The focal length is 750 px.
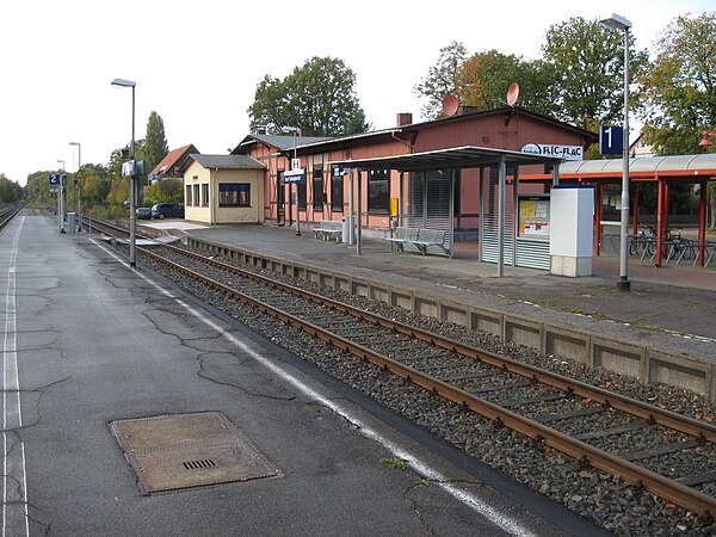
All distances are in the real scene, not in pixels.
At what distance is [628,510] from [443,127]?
23.2 metres

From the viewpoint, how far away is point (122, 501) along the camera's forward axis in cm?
512

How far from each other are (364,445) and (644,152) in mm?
63720

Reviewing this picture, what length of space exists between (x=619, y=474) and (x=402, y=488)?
1.68m

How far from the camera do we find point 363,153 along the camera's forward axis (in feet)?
102

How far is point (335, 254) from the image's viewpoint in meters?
23.1

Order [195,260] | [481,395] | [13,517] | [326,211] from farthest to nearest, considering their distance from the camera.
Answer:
1. [326,211]
2. [195,260]
3. [481,395]
4. [13,517]

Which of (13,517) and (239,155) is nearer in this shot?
(13,517)

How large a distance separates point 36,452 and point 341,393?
3.28 meters

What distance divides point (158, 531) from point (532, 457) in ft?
10.3

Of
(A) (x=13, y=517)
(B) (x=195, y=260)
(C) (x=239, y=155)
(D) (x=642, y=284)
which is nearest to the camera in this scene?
(A) (x=13, y=517)

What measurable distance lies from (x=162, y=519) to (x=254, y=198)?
41093mm

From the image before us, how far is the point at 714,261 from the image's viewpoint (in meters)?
20.4

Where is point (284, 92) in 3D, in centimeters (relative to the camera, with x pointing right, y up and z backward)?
(-783, 1877, -7988)

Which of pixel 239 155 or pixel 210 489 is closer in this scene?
pixel 210 489

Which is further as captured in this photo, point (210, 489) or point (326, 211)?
point (326, 211)

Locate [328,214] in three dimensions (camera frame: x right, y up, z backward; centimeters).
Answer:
(-135, 251, -3466)

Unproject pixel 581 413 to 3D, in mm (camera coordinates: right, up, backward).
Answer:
(2247, -1456, -7523)

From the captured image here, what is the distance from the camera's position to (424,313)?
13.8 metres

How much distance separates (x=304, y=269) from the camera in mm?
19281

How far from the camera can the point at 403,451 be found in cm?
631

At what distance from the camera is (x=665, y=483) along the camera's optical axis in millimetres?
5332

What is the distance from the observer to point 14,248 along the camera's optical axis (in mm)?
29906
